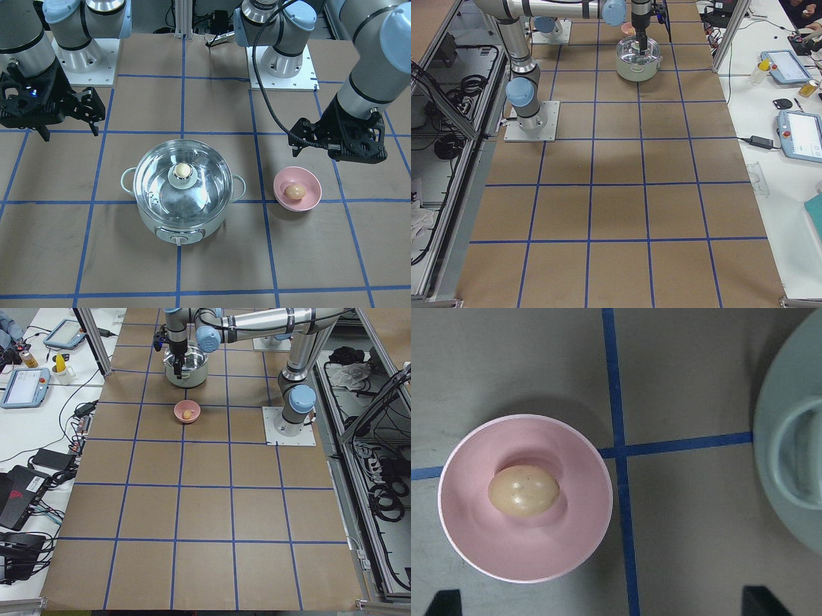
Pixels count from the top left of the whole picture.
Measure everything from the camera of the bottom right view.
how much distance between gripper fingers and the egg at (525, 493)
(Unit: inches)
I estimate 8.0 inches.

